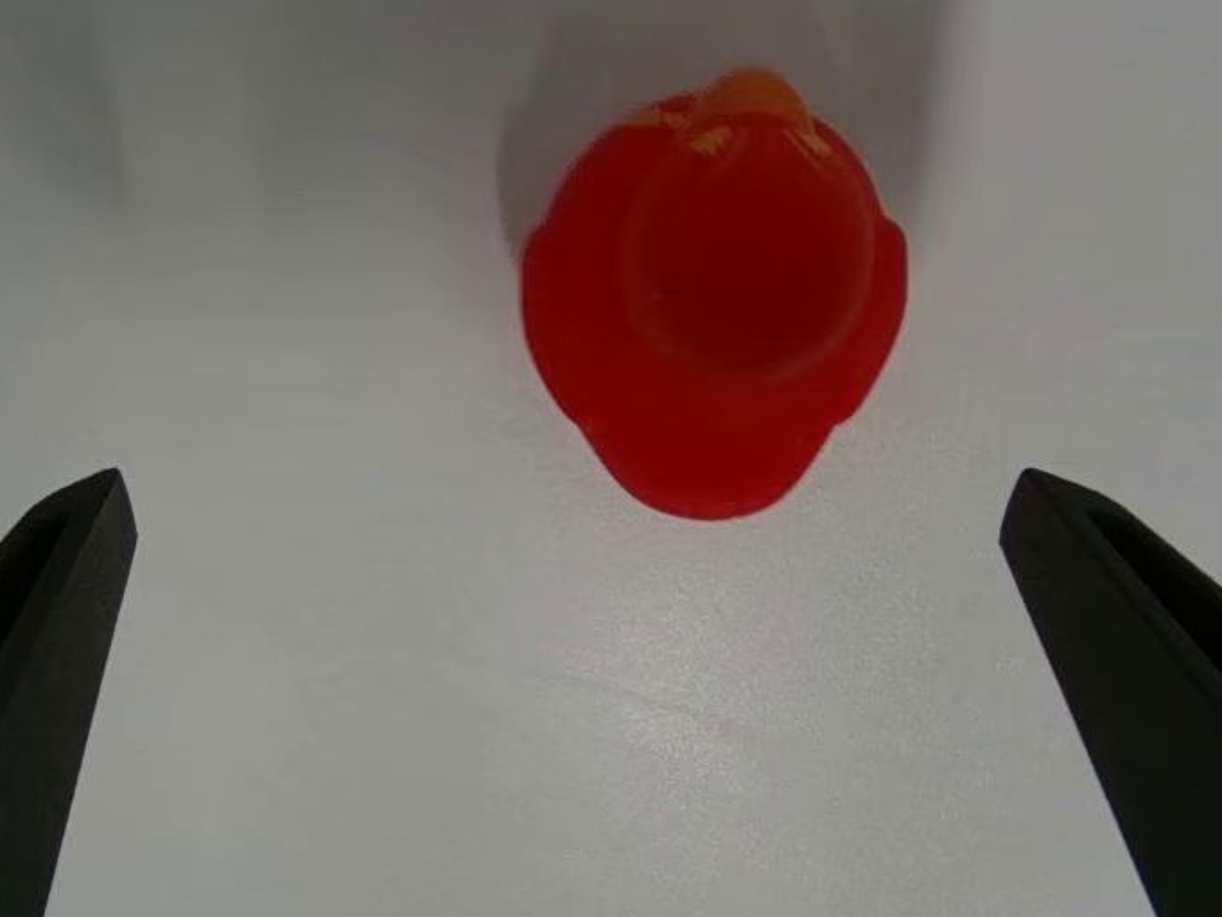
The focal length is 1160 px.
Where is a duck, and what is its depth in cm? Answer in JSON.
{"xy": [711, 305], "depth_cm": 11.8}
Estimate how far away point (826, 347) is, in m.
0.12
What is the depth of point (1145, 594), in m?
0.10
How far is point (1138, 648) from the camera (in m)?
0.10
